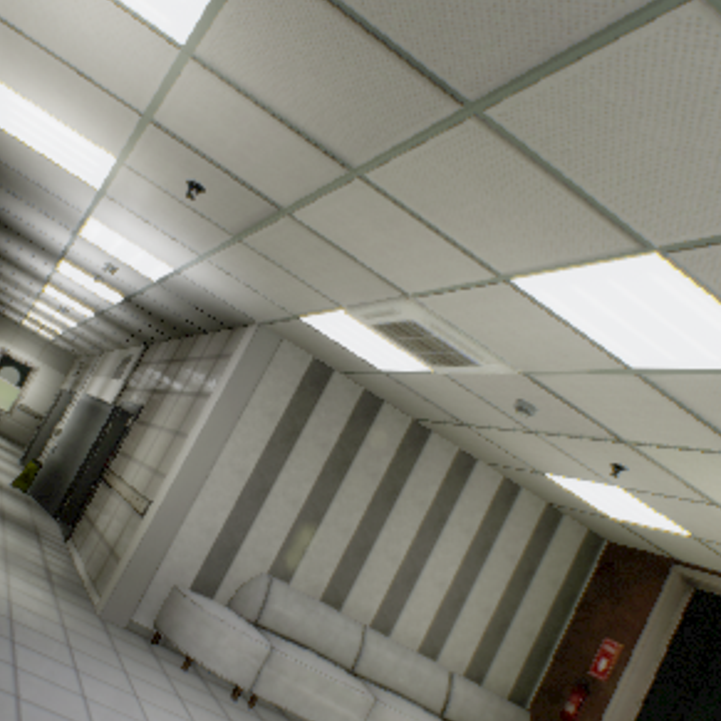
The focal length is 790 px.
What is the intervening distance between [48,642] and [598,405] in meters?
4.25

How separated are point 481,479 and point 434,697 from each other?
2.41 m

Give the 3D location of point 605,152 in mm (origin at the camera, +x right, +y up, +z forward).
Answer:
(842, 734, 3080)

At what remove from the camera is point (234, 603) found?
7725 mm

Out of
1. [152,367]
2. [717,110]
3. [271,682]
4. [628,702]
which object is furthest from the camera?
[152,367]

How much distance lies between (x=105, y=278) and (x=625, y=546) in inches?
275

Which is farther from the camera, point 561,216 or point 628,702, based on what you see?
point 628,702

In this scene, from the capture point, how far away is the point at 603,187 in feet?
10.8

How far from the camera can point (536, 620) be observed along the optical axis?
946 cm

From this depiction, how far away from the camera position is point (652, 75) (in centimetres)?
264

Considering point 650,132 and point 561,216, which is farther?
point 561,216

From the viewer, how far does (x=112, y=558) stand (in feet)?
26.2

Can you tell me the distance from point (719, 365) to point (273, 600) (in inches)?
197

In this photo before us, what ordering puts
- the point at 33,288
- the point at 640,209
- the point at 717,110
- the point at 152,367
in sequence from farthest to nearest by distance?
the point at 33,288 → the point at 152,367 → the point at 640,209 → the point at 717,110

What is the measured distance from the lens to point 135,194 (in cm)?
601

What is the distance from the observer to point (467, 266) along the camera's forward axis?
4.51 m

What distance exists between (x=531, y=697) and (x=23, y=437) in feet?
61.6

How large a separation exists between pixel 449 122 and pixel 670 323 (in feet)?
5.04

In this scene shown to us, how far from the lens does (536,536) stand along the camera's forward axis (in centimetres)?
947

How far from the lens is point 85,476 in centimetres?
1205

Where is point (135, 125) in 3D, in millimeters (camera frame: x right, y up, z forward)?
(-1401, 1429, 4757)

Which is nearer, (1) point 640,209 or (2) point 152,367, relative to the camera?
(1) point 640,209

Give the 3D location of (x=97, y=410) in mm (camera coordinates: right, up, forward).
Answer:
(-4435, -845, 12688)
